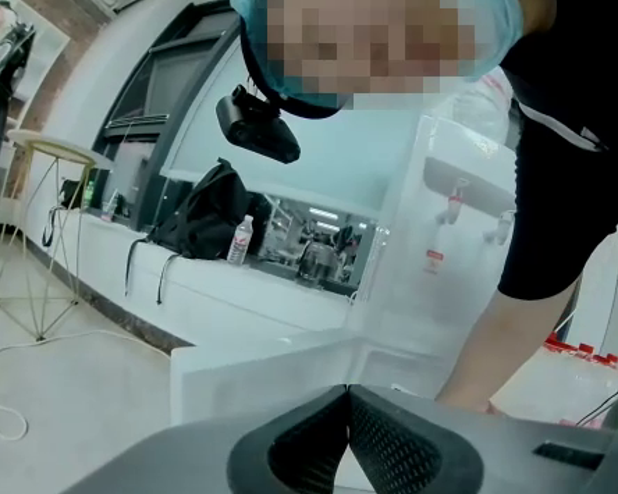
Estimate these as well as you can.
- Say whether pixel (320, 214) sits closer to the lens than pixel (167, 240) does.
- no
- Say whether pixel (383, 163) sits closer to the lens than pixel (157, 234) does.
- no
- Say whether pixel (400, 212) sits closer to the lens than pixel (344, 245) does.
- yes
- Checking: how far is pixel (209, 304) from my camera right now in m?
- 0.743 m
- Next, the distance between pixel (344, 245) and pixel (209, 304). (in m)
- 0.747 m
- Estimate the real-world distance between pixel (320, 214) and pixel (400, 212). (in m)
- 0.843 m
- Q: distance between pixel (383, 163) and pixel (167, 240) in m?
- 1.139 m
